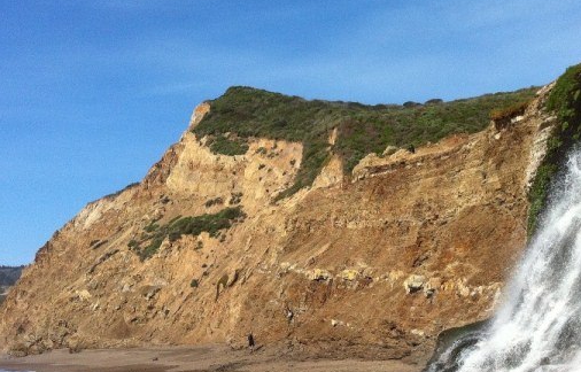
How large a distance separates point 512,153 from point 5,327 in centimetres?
6072

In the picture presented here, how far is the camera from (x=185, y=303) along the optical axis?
151 feet

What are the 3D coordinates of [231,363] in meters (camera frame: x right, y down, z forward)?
(-2.50, 7.60, 30.42)

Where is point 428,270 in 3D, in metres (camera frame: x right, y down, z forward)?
(5.66, 3.46, 28.22)

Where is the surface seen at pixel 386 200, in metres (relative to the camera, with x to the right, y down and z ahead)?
(4.62, 0.69, 33.27)

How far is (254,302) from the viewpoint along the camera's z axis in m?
37.6

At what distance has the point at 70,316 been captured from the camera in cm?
5608

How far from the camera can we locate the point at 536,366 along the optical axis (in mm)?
16850

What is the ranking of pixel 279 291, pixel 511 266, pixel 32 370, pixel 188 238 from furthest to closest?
pixel 188 238, pixel 32 370, pixel 279 291, pixel 511 266

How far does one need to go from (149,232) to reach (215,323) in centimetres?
2093

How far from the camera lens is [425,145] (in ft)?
118

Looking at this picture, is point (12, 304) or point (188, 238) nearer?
point (188, 238)

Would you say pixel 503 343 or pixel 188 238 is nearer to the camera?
pixel 503 343

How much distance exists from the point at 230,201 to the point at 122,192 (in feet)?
76.7

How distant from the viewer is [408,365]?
2366cm

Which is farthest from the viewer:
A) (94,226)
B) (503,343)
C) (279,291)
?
(94,226)

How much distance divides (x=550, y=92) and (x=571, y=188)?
20.7 ft

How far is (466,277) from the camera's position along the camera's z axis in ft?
86.9

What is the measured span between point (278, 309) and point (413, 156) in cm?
1001

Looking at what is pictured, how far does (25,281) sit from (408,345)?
5894cm

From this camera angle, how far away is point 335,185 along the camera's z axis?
127 feet

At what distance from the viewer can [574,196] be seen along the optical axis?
22.1 metres

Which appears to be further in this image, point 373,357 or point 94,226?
point 94,226
